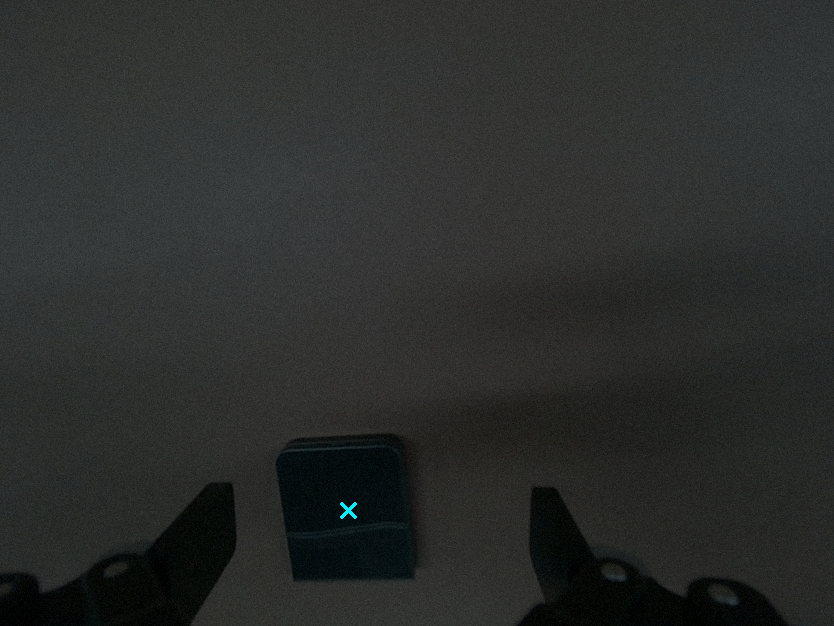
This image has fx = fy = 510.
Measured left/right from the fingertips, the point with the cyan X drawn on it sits 2.8 centimetres left.
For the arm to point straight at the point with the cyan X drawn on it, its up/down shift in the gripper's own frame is 6.3 centimetres down.
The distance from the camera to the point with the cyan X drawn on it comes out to 28.2 centimetres.
